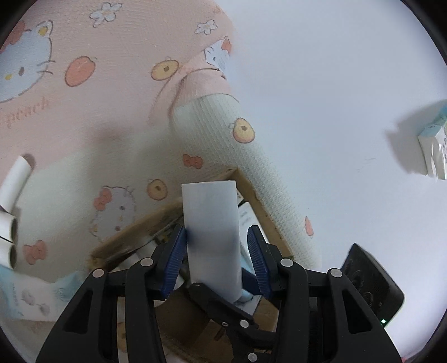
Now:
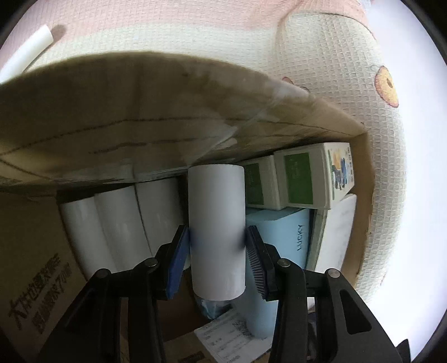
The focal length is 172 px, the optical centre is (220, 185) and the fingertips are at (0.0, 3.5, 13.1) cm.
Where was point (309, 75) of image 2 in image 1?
[197, 148]
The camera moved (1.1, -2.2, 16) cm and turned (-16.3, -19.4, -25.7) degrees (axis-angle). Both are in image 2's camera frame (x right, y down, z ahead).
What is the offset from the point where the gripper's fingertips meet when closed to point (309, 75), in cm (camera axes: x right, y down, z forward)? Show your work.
Match in image 1: (197, 148)
Lens distortion: too large to triangulate
Estimated depth ≈ 17.7 cm
Right of the camera ≈ 12.4 cm
Down from the camera ≈ -15.3 cm
From the fingertips = (right, down, depth) - fingertips = (12.4, -15.3, 17.7) - (0.0, 3.5, 13.1) = (12.4, -18.8, 4.6) cm
Would closing now pinch that exact spot? no
